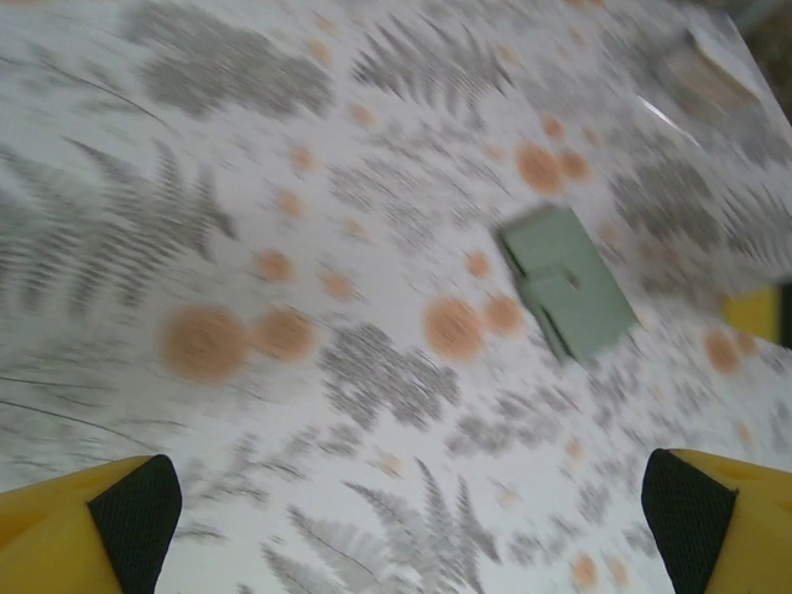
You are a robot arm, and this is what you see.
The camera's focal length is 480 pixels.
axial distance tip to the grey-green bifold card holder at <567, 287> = 25.4 centimeters
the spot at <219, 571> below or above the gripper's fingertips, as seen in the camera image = below
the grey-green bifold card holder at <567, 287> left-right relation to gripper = right
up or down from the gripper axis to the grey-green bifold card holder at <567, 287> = down
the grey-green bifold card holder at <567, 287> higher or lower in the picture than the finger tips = higher
